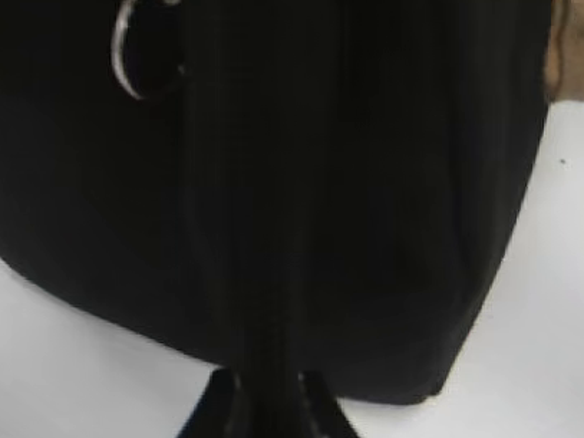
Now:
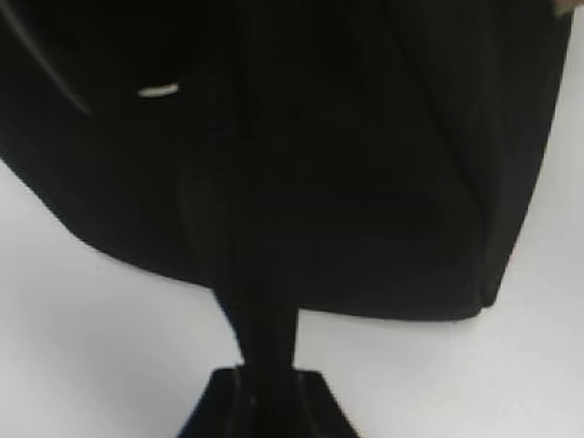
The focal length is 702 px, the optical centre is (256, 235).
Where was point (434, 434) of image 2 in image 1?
out of view
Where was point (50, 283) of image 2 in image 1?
out of view
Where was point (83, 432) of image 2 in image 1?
out of view
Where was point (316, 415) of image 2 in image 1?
on the gripper
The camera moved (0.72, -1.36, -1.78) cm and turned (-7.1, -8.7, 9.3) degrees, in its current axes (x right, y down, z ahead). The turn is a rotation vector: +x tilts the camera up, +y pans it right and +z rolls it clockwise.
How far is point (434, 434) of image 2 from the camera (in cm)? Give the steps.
Match in image 1: out of view, so can't triangulate
Depth ≈ 20.7 cm
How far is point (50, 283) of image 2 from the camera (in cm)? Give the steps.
Match in image 1: out of view, so can't triangulate
Depth ≈ 25.5 cm
